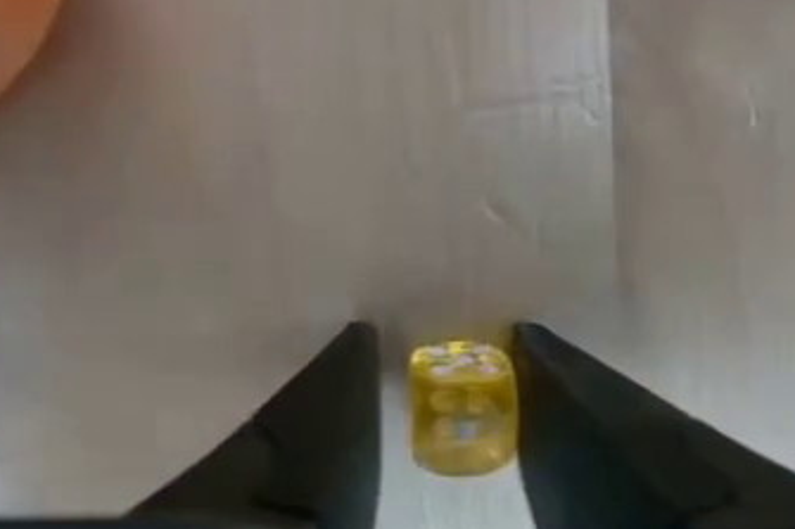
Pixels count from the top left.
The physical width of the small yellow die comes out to 0.5 in.
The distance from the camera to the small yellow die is 3.7 in.
